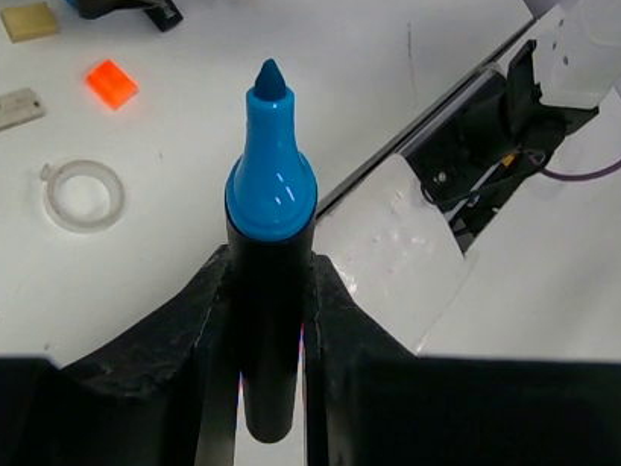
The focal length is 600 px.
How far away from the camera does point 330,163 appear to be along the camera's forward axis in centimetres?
54.7

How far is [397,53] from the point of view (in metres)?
0.621

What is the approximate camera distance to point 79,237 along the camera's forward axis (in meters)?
0.419

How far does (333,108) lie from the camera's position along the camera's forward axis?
0.562 m

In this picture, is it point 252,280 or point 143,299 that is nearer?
point 252,280

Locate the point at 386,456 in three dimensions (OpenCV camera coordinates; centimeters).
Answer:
(0.4, 1.2, 3.2)

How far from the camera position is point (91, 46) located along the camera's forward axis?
449 millimetres

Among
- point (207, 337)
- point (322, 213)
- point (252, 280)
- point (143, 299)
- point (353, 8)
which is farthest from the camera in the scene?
point (353, 8)

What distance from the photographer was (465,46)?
682mm

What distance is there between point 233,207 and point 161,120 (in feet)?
1.264

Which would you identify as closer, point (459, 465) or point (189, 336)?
point (459, 465)

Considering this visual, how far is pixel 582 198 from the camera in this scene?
0.740 m

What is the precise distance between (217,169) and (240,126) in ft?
0.150

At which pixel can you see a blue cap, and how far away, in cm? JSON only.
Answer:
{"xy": [271, 175], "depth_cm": 10.1}

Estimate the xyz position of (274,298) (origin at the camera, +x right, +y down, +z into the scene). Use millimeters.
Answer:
(-7, 13, 119)

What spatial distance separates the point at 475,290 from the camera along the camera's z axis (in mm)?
616

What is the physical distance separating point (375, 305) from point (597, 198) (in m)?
0.388

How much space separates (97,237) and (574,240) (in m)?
0.549
